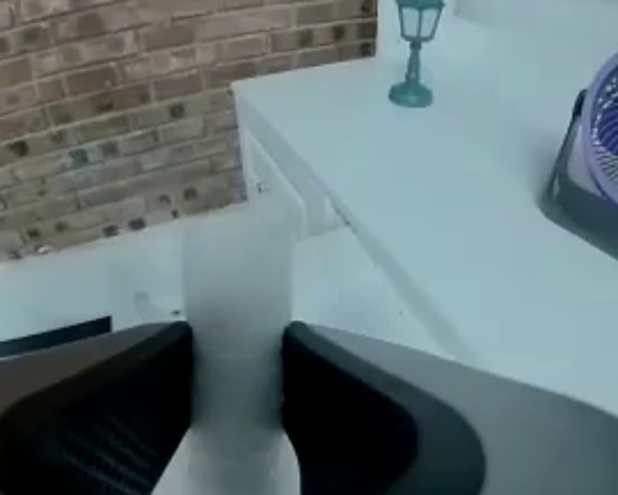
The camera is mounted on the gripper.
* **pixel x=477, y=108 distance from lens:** 527 millimetres
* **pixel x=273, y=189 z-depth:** 606 millimetres
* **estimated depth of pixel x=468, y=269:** 314 millimetres
